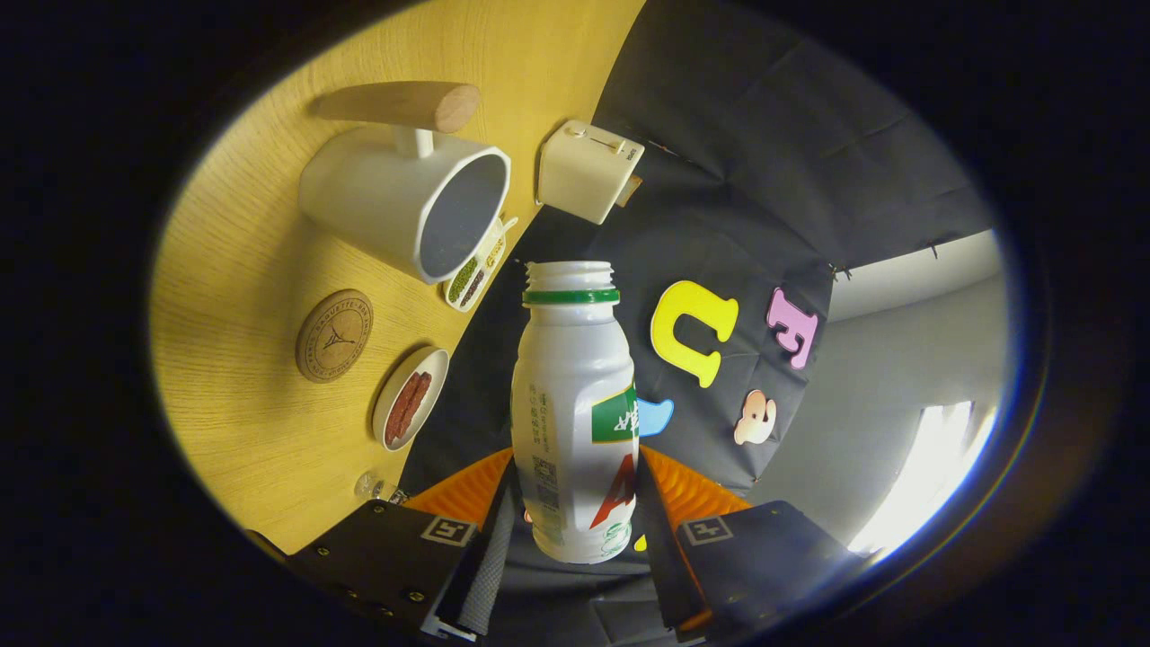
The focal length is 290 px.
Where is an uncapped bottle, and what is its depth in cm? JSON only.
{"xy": [573, 422], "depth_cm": 9.6}
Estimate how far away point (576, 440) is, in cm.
9.7
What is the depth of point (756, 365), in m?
0.940
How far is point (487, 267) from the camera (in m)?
0.449
